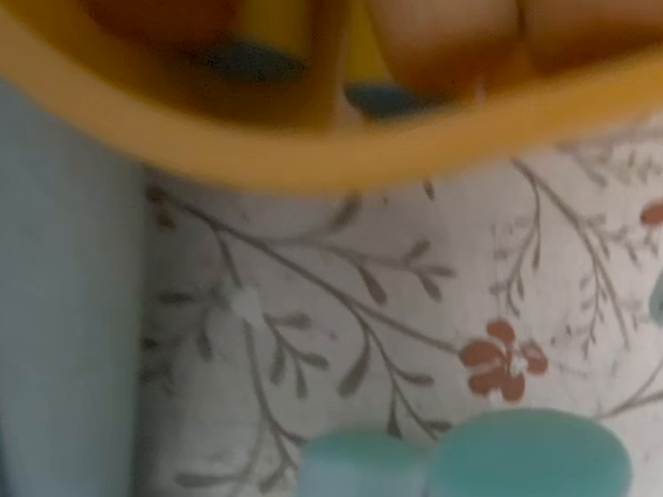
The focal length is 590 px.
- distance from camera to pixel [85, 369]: 13 centimeters
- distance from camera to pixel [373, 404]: 13 centimeters
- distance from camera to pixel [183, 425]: 14 centimeters
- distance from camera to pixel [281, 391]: 14 centimeters
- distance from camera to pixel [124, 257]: 13 centimeters
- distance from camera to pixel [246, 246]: 14 centimeters
